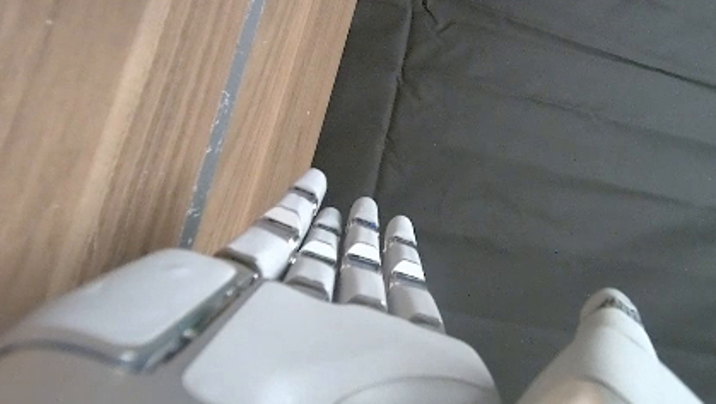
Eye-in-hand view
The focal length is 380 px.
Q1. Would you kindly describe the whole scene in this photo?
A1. A white robotic hand with segmented fingers reaches in from the bottom of the view. On the left is a brown wood-grain surface with a grey strip running along it, and on the right is a dark grey, slightly creased sheet or fabric. No loose objects appear to be held or lying nearby.

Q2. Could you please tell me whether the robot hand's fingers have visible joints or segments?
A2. Yes, they are visibly segmented.

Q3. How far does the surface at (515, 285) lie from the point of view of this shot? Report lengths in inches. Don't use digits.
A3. twenty inches

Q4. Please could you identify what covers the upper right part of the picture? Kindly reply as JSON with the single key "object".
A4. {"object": "dark grey creased sheet or fabric"}

